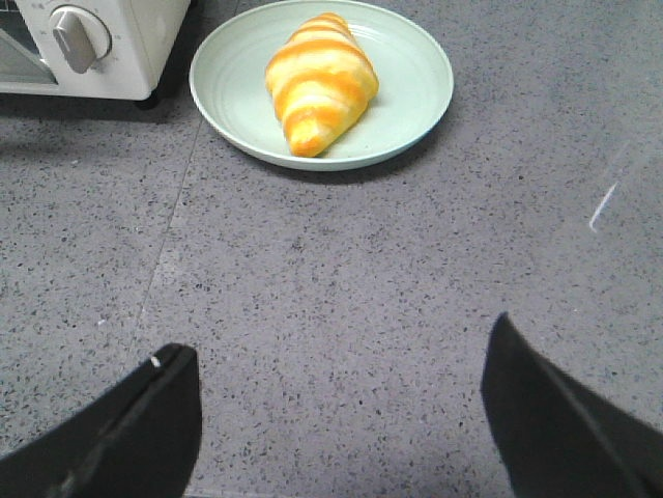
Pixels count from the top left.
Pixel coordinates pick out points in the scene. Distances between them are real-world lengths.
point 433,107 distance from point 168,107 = 20.4 centimeters.
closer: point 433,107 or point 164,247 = Point 164,247.
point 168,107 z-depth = 40.0 centimeters.
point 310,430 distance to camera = 25.8 centimeters.
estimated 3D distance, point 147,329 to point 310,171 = 15.3 centimeters.
